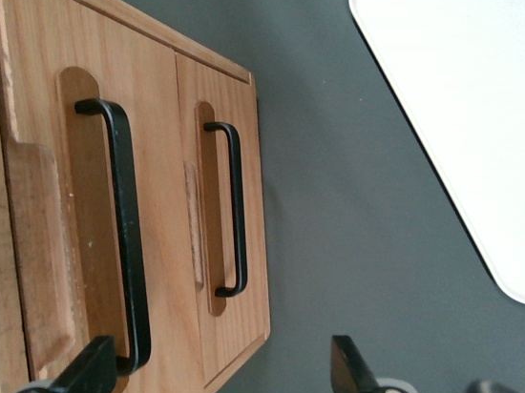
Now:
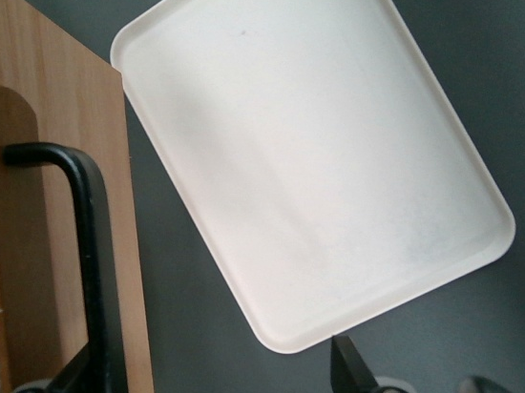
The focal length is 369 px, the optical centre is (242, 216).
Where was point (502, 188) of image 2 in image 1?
out of view
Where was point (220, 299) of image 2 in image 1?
[453, 244]
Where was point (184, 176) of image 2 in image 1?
[422, 117]
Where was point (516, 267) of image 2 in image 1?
out of view
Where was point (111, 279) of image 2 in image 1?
moved
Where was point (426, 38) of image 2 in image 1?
out of view
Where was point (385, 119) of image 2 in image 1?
out of view
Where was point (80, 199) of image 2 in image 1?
moved
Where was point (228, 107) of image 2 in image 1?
[482, 38]
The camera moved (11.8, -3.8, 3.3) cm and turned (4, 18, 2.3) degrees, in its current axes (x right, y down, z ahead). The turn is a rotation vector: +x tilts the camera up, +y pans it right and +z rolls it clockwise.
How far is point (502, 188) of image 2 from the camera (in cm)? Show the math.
Same point in image 1: out of view, so can't triangulate
Depth by eye ≈ 34.6 cm
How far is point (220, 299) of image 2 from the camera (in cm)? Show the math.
Same point in image 1: (453, 244)
Lens distortion: small
Without the rotation = (453, 244) rotated by (-4, -18, -2.3) degrees = (321, 260)
Disparity in x = 321 − 220 = 101 px
Pixels from centre = 321 − 242 = 79 px
Depth = (focal length × move right − pixels from centre × move ahead) ÷ disparity = (369 × 11.8 − 79 × 3.3) ÷ 101 = (4354.2 − 260.7) ÷ 101 = 4093.5 ÷ 101 = 40.5 cm
